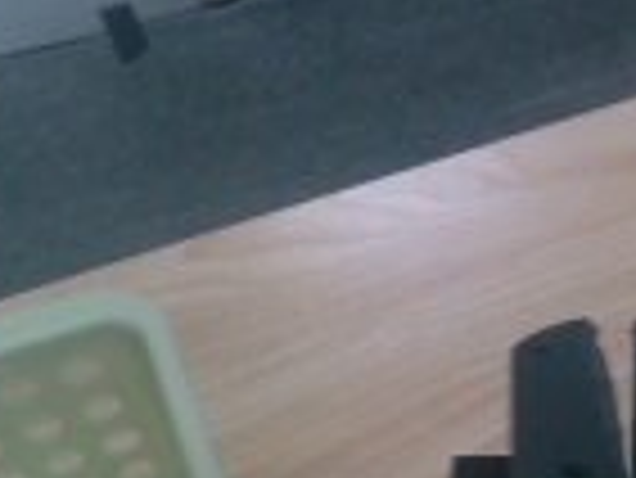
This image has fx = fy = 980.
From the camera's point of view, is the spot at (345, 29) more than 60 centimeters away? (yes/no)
Yes.

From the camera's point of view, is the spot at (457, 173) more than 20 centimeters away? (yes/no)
Yes.

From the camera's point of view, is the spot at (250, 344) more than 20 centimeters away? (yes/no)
Yes.

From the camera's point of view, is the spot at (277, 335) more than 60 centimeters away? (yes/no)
No.

